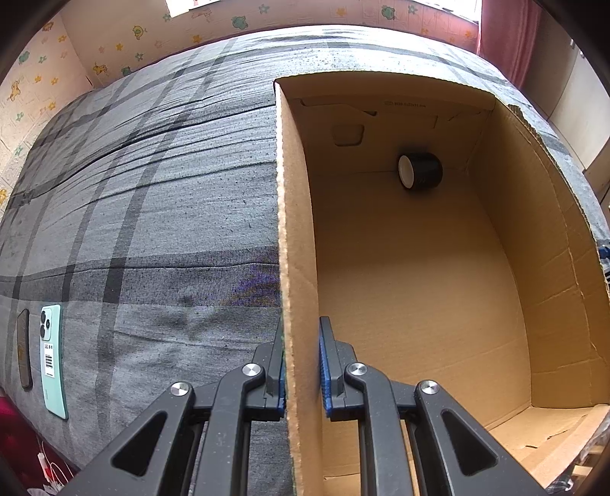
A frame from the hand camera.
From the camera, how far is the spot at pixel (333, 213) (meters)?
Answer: About 0.212 m from the camera.
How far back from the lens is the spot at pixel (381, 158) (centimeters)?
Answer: 21.6 cm from the camera.
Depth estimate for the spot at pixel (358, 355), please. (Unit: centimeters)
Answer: I'd estimate 16.3 cm.
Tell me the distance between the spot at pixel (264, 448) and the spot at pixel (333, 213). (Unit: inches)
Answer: Somewhere around 8.2 in.
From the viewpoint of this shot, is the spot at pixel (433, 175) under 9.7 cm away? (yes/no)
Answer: No
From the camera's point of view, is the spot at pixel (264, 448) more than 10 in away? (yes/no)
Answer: No
